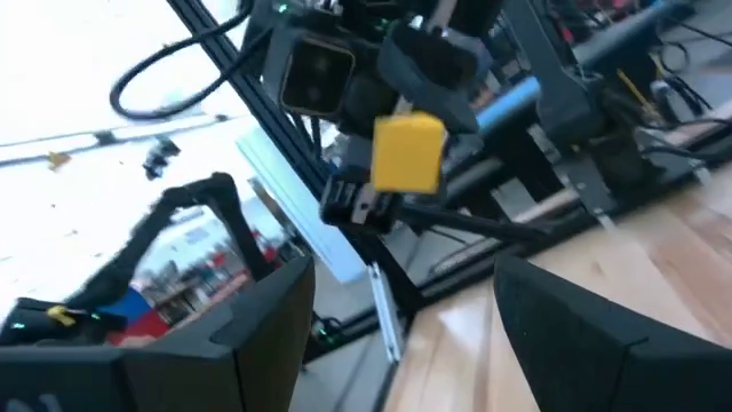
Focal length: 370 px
Distance of the surface at (21, 63) relative to the surface at (550, 61)? Tell me briefly.
=> Looks like 3.80 m.
depth of the surface at (365, 198)
Tell me briefly.
=> Maybe 0.26 m.
If I'm looking through this camera, how far away is the surface at (98, 215)? Tell me briefly.
=> 3.45 m.
Need to know the nearer one: the surface at (21, 63) or the surface at (121, 182). Answer in a sentence.
=> That would be the surface at (21, 63).
Please tell me the depth of the surface at (146, 171) as seen from the camera. Answer in a sentence.
=> The camera is 3.68 m from the surface at (146, 171).
depth from camera for the surface at (550, 61)
Answer in a sentence.
=> I'd estimate 0.44 m.
Tell me how far into the scene the surface at (249, 380) sits, measured from the camera. Tell me briefly.
=> Around 0.06 m.
